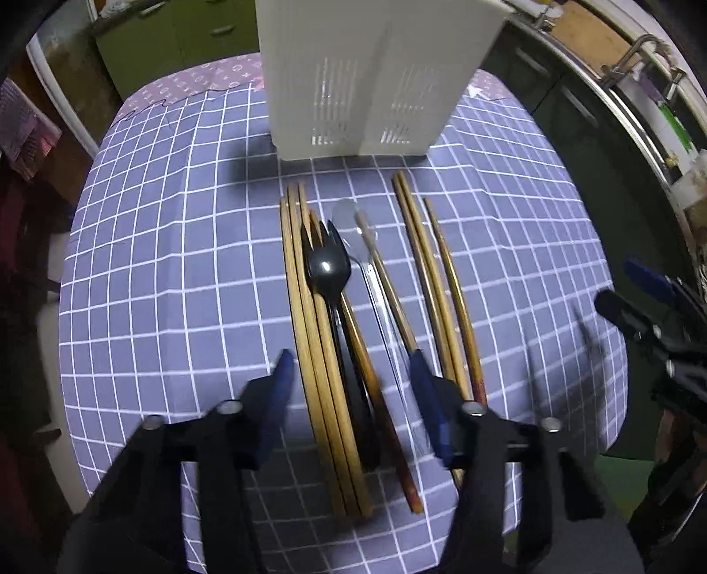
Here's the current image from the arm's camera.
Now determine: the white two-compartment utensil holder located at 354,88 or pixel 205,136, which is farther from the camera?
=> Pixel 205,136 is the more distant one.
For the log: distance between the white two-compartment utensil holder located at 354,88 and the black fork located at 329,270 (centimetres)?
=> The distance is about 13.0cm.
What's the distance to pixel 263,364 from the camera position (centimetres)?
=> I'd say 17.0cm.
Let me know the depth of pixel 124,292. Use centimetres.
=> It's about 16.6cm away.
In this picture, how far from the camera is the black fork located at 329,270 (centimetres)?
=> 17.3cm, roughly.
